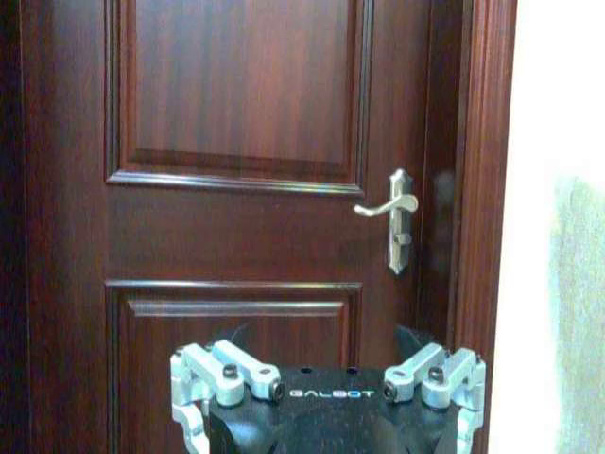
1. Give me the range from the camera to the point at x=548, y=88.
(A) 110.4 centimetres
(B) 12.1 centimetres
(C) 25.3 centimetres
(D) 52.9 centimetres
D
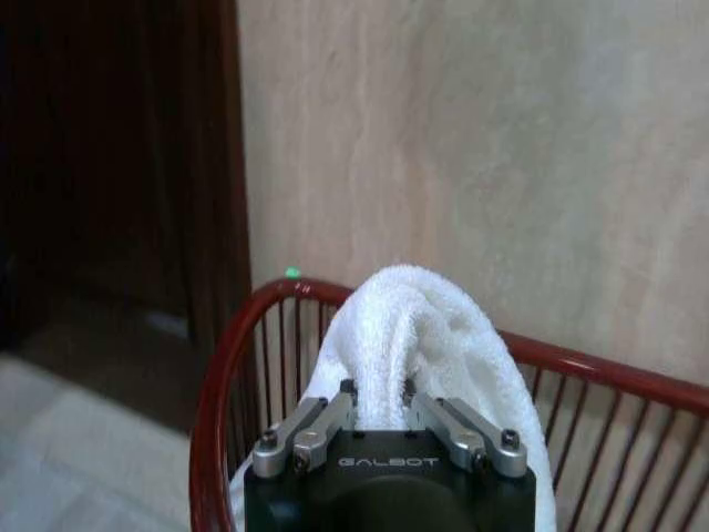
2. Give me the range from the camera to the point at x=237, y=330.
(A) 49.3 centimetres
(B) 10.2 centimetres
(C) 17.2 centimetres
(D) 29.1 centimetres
D
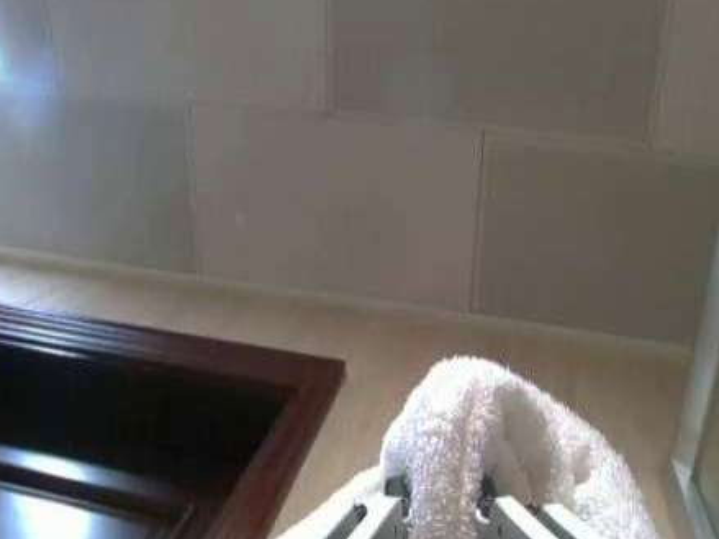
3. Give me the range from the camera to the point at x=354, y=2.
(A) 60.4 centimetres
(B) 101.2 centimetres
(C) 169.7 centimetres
B
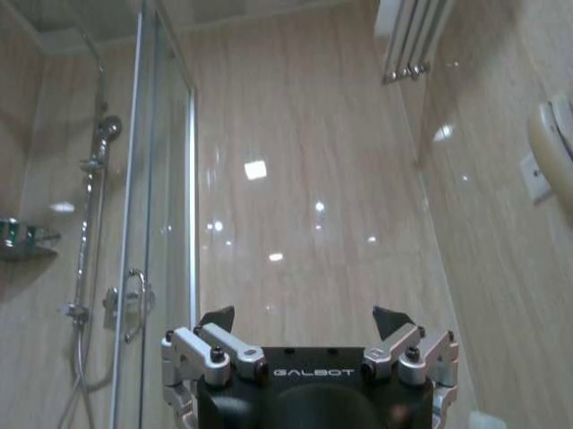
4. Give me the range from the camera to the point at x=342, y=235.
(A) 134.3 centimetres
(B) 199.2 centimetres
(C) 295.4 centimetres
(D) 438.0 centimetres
A
